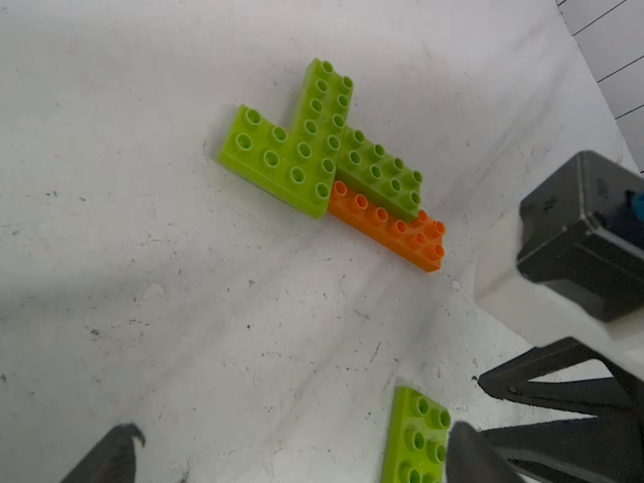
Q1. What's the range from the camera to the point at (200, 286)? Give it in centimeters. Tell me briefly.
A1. The camera sees the point at (200, 286) at a depth of 18.5 centimeters.

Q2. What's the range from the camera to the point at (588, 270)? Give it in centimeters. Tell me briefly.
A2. The camera sees the point at (588, 270) at a depth of 11.5 centimeters.

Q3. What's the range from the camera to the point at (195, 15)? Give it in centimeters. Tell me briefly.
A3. The camera sees the point at (195, 15) at a depth of 22.7 centimeters.

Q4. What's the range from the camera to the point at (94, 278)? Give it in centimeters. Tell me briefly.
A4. The camera sees the point at (94, 278) at a depth of 15.8 centimeters.

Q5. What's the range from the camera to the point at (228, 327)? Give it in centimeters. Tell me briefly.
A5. The camera sees the point at (228, 327) at a depth of 18.9 centimeters.

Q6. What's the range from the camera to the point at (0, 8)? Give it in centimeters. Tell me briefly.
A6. The camera sees the point at (0, 8) at a depth of 16.0 centimeters.

